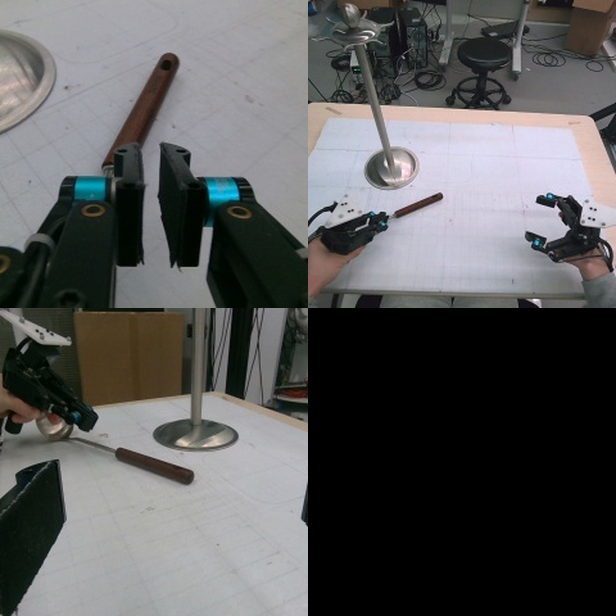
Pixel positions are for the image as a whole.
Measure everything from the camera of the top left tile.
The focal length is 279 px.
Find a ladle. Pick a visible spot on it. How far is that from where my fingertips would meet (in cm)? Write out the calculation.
Where the fingertips would meet: at (147, 169), depth ≈ 11.2 cm
Ladle: at (145, 105), depth ≈ 18.9 cm
Ahead = object depth - fingertip depth = 18.9 - 11.2 = 7.7 cm
Right of the fingertips ≈ 0.6 cm
Down from the fingertips ≈ -3.9 cm
Distance = √(ahead² + right² + down²) = √(7.7² + 0.6² + (-3.9)²) = 8.7 cm
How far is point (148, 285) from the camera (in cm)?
12.6
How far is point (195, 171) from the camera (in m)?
0.171
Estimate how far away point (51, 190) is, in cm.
15.8
